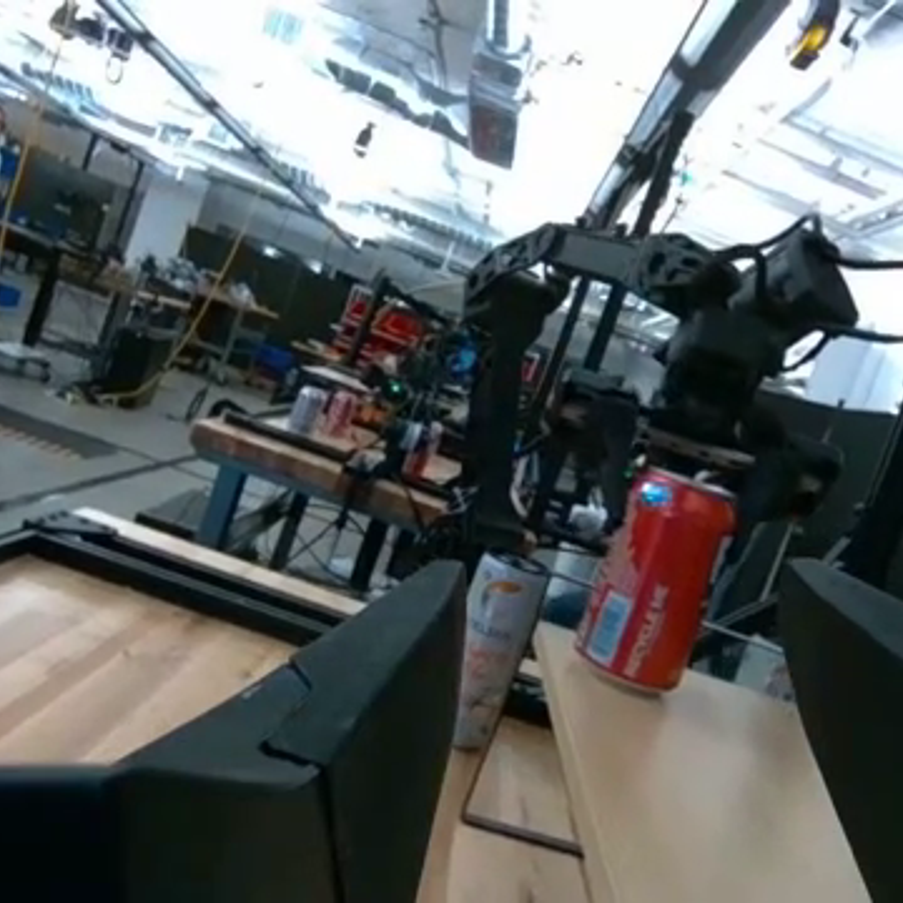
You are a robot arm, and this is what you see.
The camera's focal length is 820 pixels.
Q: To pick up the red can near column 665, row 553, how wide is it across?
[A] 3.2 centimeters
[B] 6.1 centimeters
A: [B] 6.1 centimeters
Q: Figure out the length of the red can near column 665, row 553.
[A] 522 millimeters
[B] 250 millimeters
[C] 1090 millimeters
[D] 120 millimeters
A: [D] 120 millimeters
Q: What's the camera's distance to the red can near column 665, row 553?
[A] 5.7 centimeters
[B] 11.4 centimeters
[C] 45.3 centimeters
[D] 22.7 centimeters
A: [C] 45.3 centimeters
